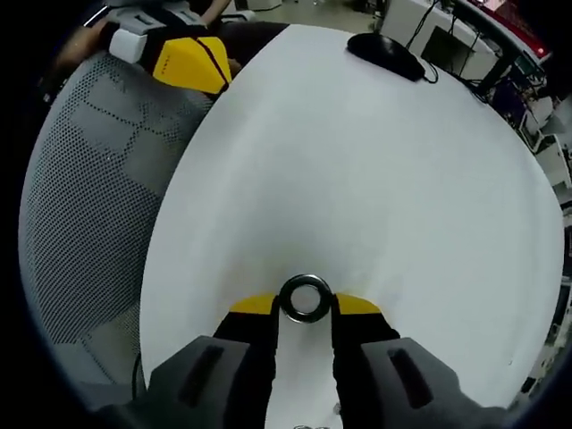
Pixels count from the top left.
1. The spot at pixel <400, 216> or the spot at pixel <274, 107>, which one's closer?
spot at pixel <400, 216>
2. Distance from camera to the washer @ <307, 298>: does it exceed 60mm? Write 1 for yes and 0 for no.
1
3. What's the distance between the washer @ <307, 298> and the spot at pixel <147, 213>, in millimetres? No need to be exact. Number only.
170
